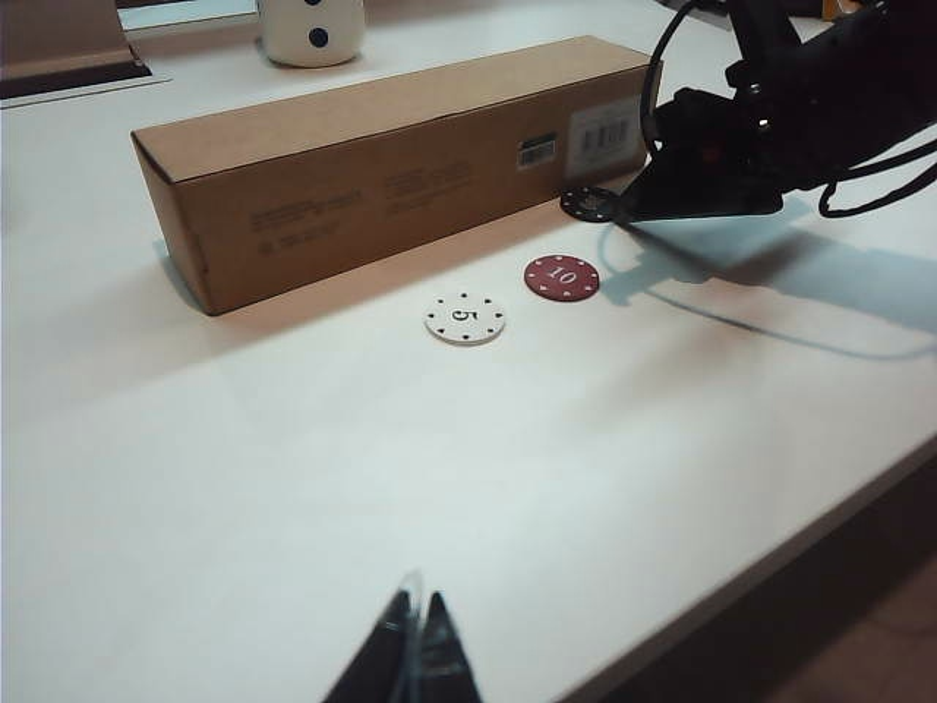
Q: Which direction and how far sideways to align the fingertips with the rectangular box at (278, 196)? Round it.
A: Left: 8 cm
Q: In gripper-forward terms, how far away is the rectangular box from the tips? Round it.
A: 23 cm
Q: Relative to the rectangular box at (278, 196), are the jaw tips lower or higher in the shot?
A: Lower
